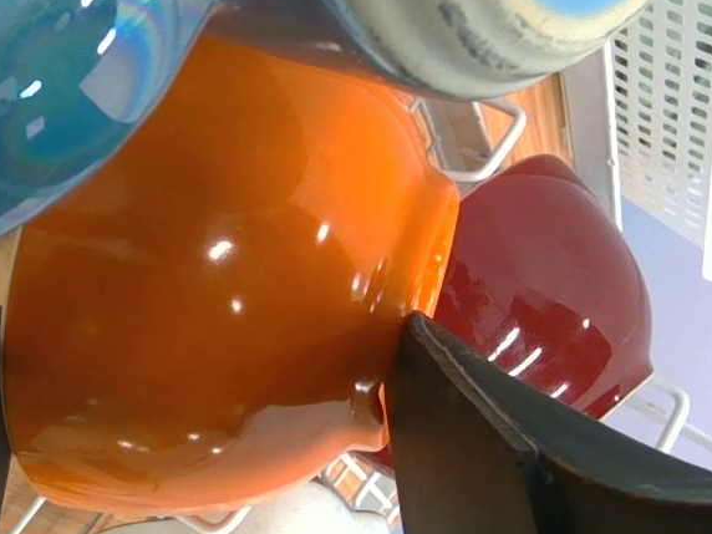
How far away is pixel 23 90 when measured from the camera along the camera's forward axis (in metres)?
0.057

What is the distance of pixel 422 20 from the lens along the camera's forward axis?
0.065m

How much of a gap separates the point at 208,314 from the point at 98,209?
23 mm

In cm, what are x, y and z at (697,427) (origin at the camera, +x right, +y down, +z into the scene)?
(23.6, 11.3, 63.0)

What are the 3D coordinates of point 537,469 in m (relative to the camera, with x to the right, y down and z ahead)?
(0.016, 0.019, 0.080)

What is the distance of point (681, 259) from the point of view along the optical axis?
0.698 metres

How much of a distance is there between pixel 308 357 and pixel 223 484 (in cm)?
2.7

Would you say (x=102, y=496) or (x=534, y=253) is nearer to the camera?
(x=102, y=496)

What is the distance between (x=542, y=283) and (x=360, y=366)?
0.347 ft

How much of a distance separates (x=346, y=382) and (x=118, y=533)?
0.383 ft

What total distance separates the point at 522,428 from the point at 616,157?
1.390 feet

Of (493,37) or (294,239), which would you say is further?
(294,239)

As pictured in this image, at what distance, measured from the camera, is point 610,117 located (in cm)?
46.1

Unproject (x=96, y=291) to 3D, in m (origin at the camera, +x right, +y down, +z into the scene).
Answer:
(-0.039, 0.004, 0.117)

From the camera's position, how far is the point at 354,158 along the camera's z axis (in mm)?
125

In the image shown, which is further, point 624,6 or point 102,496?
point 102,496

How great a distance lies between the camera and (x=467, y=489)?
97 mm

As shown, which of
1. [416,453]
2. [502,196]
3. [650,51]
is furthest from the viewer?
[650,51]

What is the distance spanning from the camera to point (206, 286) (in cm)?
11.8

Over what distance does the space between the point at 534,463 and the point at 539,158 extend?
0.177 meters

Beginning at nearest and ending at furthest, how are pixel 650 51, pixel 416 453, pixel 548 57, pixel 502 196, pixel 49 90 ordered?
pixel 49 90 → pixel 548 57 → pixel 416 453 → pixel 502 196 → pixel 650 51

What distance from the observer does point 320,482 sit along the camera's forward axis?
22.9 centimetres

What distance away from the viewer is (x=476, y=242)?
8.71 inches
